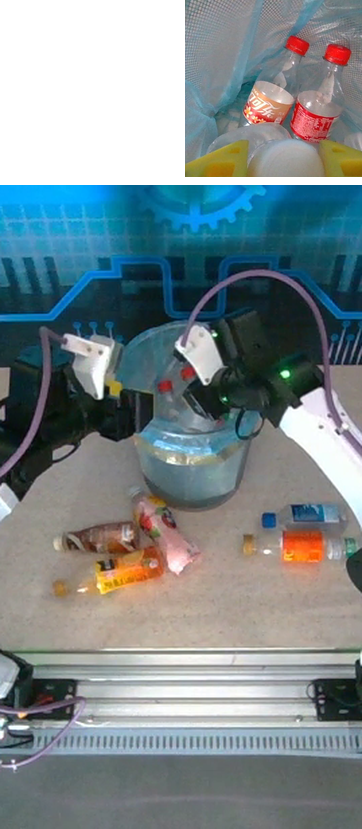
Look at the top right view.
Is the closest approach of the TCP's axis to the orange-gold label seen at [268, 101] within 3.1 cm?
Nope
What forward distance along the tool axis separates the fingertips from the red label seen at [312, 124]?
13.1 cm
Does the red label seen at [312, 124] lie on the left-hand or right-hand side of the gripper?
Right
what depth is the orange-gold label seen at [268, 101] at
25.0 cm
